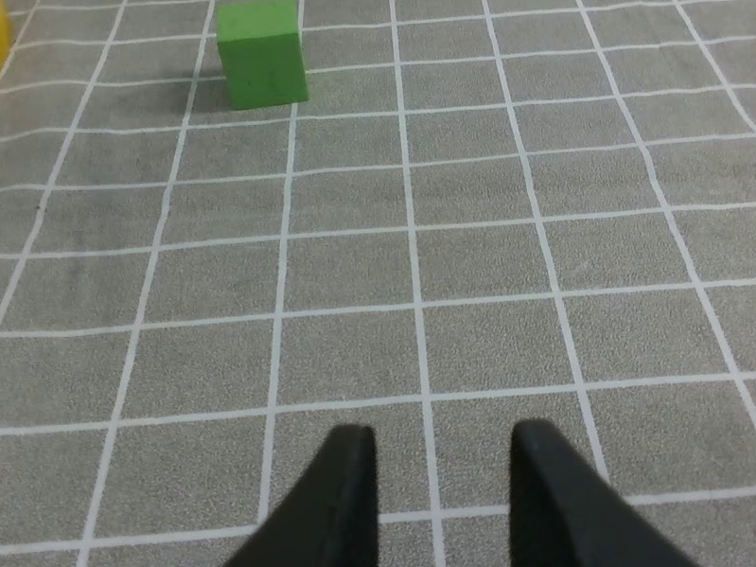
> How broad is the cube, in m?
0.033 metres
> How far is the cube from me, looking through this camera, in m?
0.352 metres
